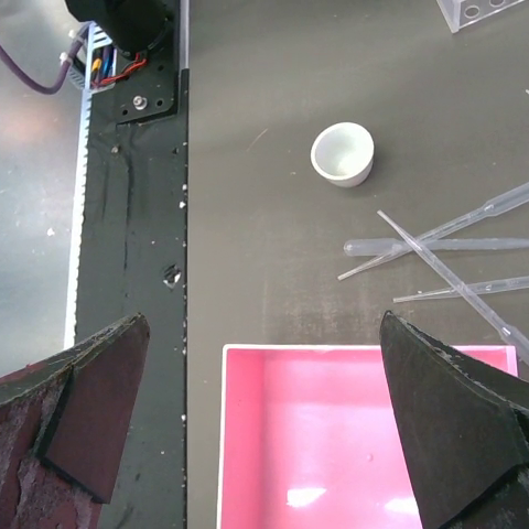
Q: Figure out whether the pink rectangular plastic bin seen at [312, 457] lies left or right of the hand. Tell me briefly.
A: Hmm, right.
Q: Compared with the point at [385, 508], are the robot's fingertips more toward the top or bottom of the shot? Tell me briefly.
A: The robot's fingertips are closer to the top edge than the point at [385, 508].
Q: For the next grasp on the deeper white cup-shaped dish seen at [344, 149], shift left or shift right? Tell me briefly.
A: right
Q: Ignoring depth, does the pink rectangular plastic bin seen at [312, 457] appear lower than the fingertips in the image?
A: Yes.
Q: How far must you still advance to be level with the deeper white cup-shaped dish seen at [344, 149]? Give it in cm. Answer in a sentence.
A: The deeper white cup-shaped dish seen at [344, 149] is 20.5 centimetres ahead.
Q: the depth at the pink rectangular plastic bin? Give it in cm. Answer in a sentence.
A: It's roughly 31.1 centimetres from the lens.
